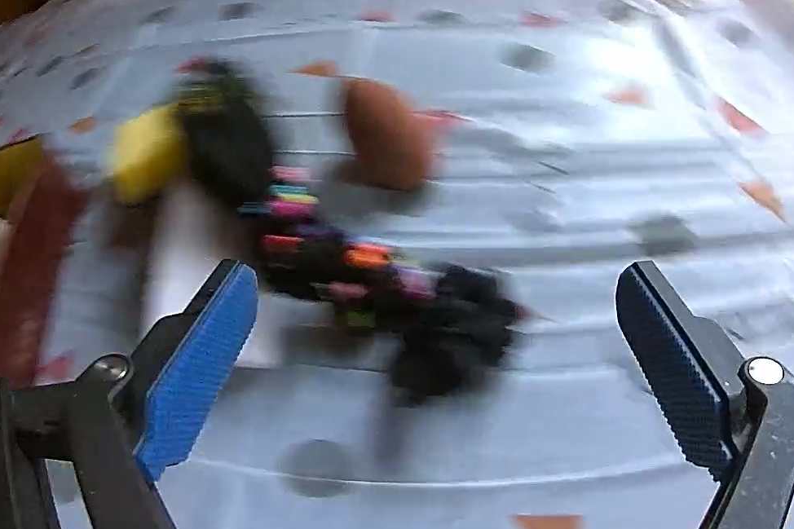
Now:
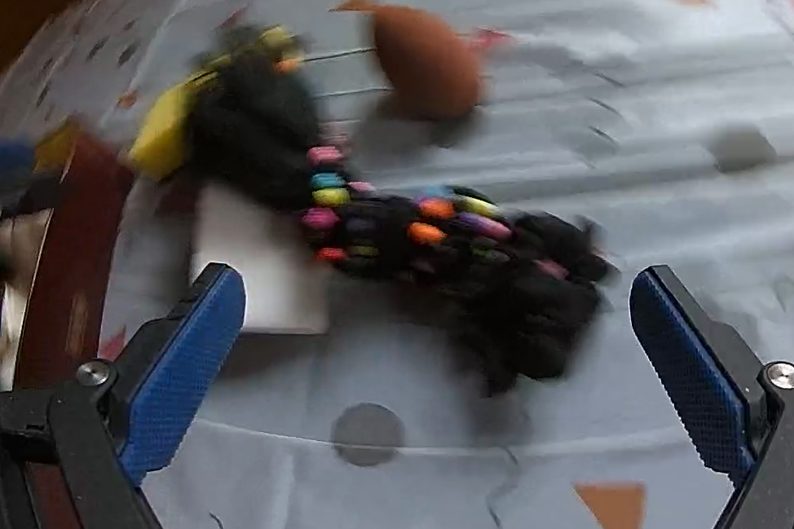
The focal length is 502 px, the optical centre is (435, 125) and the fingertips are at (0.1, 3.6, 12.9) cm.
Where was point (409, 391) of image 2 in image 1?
[358, 428]
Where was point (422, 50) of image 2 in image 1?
[383, 120]
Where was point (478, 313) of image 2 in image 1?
[426, 359]
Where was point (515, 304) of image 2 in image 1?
[463, 351]
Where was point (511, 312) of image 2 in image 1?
[458, 359]
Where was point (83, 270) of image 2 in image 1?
[34, 287]
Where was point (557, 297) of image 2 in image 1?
[499, 347]
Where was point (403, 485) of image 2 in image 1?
[353, 514]
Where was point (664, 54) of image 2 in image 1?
[600, 147]
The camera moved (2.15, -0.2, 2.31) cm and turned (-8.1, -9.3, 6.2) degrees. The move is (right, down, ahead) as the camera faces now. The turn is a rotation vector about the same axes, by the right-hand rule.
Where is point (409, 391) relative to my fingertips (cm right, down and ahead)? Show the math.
Same point in image 1: (358, 428)
Lens distortion: noticeable, but triangulation still works here
Corrected for the turn = (358, 428) rotated by (8.1, 9.3, -6.2) degrees = (469, 338)
Parallax in x = 469 − 409 = 60 px
Pixels from centre = 469 − 435 = 34 px
Depth = (focal length × move right − pixels from centre × move ahead) / parallax = (502 × 2.15 − 34 × 2.31) / 60 = (1079.3 − 78.54) / 60 = 1000.76 / 60 = 16.7 cm
Right of the camera ≈ -1.0 cm
Down from the camera ≈ 9.8 cm
From the fingertips = (right, down, depth) − fingertips = (-1.0, 9.8, 16.7) − (0.1, 3.6, 12.9) = (-1.1, 6.2, 3.8) cm
Between the fingers? no
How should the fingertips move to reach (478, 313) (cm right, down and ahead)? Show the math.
Same point in image 1: (426, 359)
Lens distortion: noticeable, but triangulation still works here
Corrected for the turn = (426, 359) rotated by (8.1, 9.3, -6.2) degrees = (527, 275)
Parallax in x = 527 − 478 = 49 px
Pixels from centre = 527 − 435 = 92 px
Depth = (focal length × move right − pixels from centre × move ahead) / parallax = (502 × 2.15 − 92 × 2.31) / 49 = (1079.3 − 212.52) / 49 = 866.78 / 49 = 17.7 cm
Right of the camera ≈ 1.6 cm
Down from the camera ≈ 7.0 cm
From the fingertips = (right, down, depth) − fingertips = (1.6, 7.0, 17.7) − (0.1, 3.6, 12.9) = (1.5, 3.4, 4.8) cm
Between the fingers? no
